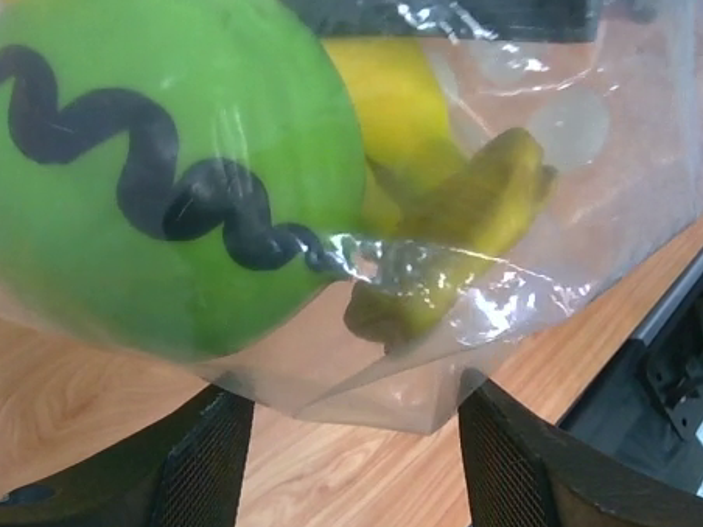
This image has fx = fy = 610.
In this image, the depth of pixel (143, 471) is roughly 0.085 meters.
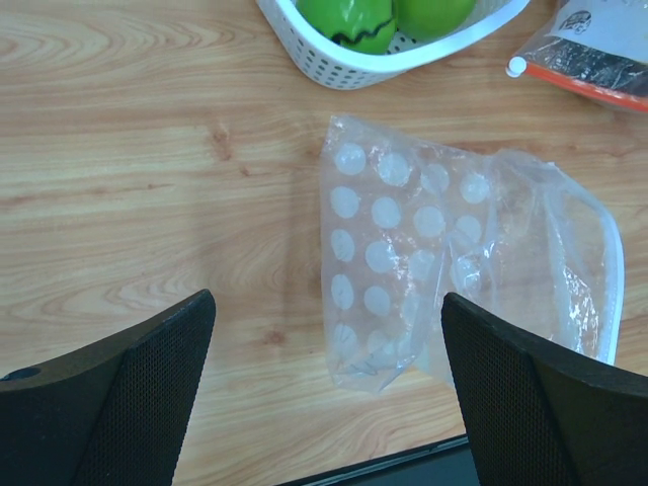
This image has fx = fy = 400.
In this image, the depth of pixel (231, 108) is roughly 0.339 meters.
